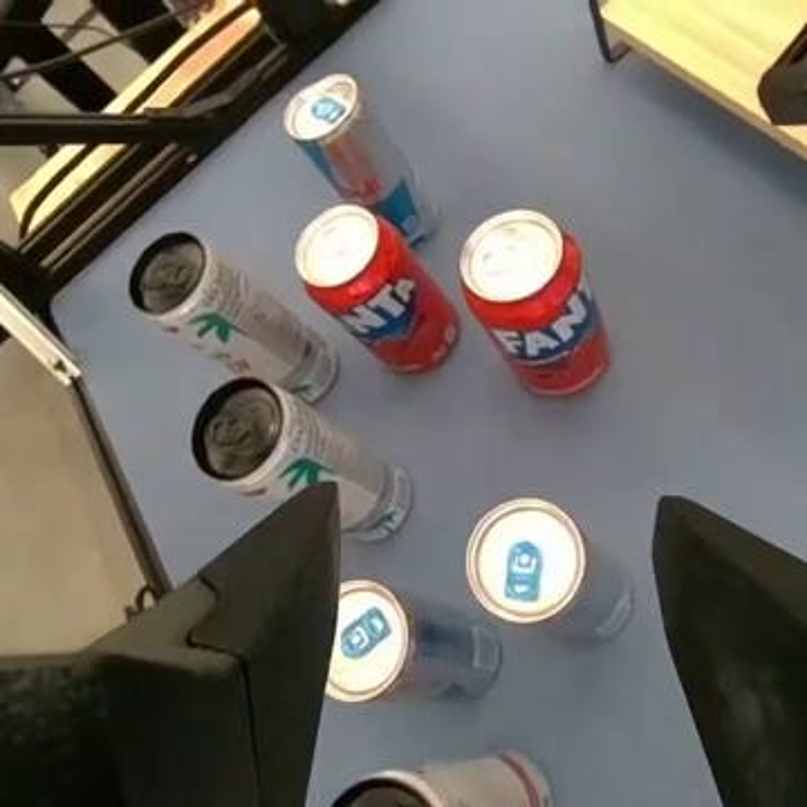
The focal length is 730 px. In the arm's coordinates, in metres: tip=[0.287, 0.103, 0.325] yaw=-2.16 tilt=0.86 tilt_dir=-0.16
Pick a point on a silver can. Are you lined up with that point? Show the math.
Silver can: at (548, 579)
Where the gripper would land if lowered vertically: (723, 662)
Offset right in the picture ≈ -0.052 m
Offset up in the picture ≈ 0.026 m
Picture right, in the arm's axes = (cos(yaw), sin(yaw)) = (cos(-2.16), sin(-2.16)) = (-0.556, -0.831)
Picture up, in the arm's axes = (-sin(yaw), cos(yaw)) = (0.831, -0.556)
Move = offset right * picture right + offset up * picture up = -0.052 * (-0.556, -0.831) + 0.026 * (0.831, -0.556) = (0.051, 0.029) m
Target = tip + move = (0.287, 0.103) + (0.051, 0.029) = (0.338, 0.132) m
Distance to move = sqrt(0.051^2 + 0.029^2) = 0.059 m
Lined up (within 0.02 m)? 0.059 >= 0.02, so no
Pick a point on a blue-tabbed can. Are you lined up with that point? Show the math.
Blue-tabbed can: at (344, 137)
Where the gripper would land if lowered vertically: (723, 662)
Offset right in the picture ≈ -0.165 m
Offset up in the picture ≈ 0.303 m
Picture right, in the arm's axes = (cos(yaw), sin(yaw)) = (cos(-2.16), sin(-2.16)) = (-0.556, -0.831)
Picture up, in the arm's axes = (-sin(yaw), cos(yaw)) = (0.831, -0.556)
Move = offset right * picture right + offset up * picture up = -0.165 * (-0.556, -0.831) + 0.303 * (0.831, -0.556) = (0.344, -0.031) m
Target = tip + move = (0.287, 0.103) + (0.344, -0.031) = (0.631, 0.072) m
Distance to move = sqrt(0.344^2 + (-0.031)^2) = 0.345 m
Lined up (within 0.02 m)? 0.345 >= 0.02, so no
